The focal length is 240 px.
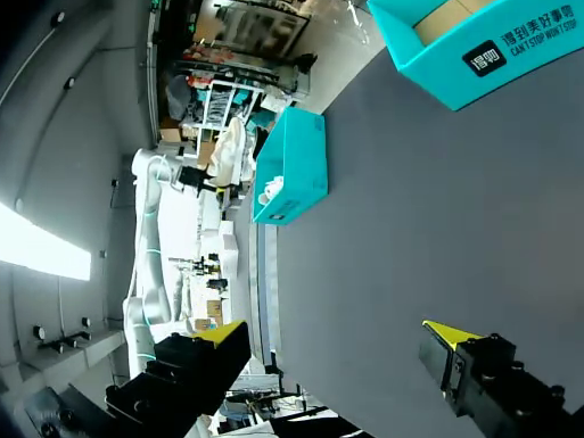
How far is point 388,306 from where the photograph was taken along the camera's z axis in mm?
416

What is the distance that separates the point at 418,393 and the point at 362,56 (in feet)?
8.695

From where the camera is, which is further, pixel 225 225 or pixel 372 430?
pixel 225 225

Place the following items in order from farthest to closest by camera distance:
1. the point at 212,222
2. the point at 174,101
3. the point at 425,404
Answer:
the point at 212,222 → the point at 174,101 → the point at 425,404

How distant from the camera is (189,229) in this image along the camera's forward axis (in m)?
4.685

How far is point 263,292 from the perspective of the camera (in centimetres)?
142.9

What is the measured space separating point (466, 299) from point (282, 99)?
11.880ft

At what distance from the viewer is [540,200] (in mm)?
173

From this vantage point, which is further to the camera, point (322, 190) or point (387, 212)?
point (322, 190)

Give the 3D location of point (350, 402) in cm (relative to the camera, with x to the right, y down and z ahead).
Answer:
(13.1, 48.1, 48.0)

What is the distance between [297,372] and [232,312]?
1.879 meters

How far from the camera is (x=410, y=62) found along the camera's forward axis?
0.237 meters

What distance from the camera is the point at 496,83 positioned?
0.704 feet

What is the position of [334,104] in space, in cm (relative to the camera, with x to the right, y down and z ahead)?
(12.4, -38.1, 71.6)

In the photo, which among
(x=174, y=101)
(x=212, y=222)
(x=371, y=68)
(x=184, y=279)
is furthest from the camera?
(x=212, y=222)

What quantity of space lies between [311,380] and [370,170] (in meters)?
0.702

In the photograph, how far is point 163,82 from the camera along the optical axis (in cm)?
367.1

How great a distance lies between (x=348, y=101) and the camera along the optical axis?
0.634 metres

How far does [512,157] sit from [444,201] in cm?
13.8

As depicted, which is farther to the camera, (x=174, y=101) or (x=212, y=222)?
(x=212, y=222)

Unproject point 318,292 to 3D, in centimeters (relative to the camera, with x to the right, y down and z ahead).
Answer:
(7.5, 22.1, 68.8)

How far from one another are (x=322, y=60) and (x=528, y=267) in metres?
3.552

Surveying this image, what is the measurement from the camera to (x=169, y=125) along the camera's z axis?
163.84 inches
